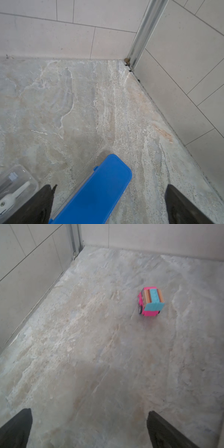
From the fingertips, how would one move along the gripper's axes to arrive at the small pink-and-teal toy at (150, 301) in centimetres? Roughly is fine. Use a full sentence.

To touch the small pink-and-teal toy at (150, 301), the robot must shift its gripper 8 centimeters to the right, 5 centimeters up and 12 centimeters forward.

